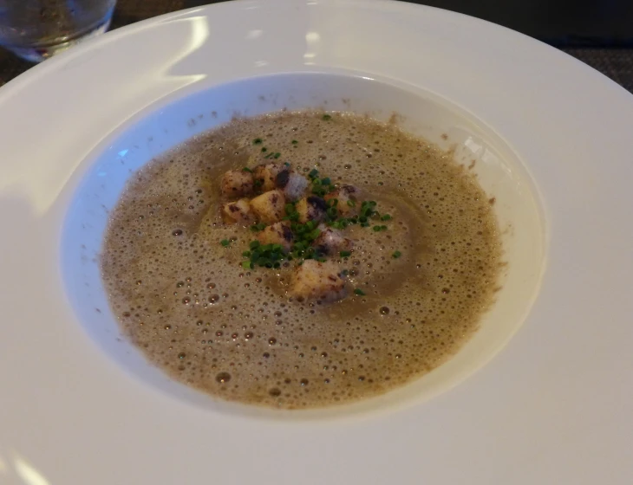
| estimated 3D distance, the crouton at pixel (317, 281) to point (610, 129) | 110 mm |
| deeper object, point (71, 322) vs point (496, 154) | point (496, 154) |
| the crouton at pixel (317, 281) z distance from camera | 277 mm |
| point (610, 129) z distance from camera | 286 mm |
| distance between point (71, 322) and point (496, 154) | 153 mm |
